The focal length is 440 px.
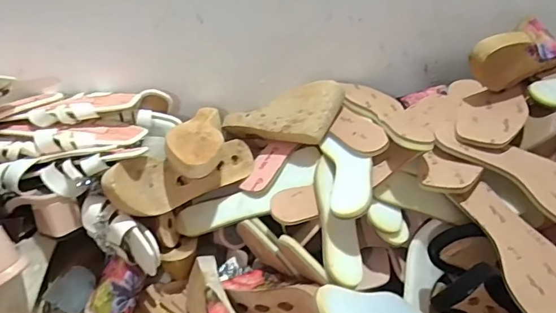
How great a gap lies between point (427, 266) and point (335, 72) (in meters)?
0.35

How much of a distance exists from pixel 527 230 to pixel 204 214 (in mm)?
439

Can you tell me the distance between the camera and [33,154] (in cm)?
63.1

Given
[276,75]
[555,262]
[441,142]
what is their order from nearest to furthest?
[555,262] → [441,142] → [276,75]

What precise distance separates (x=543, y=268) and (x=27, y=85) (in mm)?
769

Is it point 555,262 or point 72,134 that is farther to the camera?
point 72,134

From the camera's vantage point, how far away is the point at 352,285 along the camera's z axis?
526 millimetres

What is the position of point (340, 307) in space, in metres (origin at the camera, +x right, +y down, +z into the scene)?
(0.068, 0.164, 0.477)

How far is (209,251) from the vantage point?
2.413 ft

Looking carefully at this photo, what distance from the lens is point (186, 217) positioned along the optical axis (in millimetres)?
664

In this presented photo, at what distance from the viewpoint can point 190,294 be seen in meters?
0.64

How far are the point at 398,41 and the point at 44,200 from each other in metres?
0.58

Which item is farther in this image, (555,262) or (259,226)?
(259,226)

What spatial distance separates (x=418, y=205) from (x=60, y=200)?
47.2cm

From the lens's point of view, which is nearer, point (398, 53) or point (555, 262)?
point (555, 262)

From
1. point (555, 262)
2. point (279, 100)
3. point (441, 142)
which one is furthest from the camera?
point (279, 100)

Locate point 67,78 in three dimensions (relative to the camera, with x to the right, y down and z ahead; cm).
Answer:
(-33.6, -12.5, 70.4)

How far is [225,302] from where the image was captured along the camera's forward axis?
0.58 m

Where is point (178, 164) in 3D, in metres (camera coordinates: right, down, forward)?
(-0.128, 0.010, 0.566)

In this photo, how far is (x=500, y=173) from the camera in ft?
1.86

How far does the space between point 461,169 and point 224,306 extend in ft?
1.18

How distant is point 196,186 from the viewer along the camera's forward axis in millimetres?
638

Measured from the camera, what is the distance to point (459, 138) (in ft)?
1.94
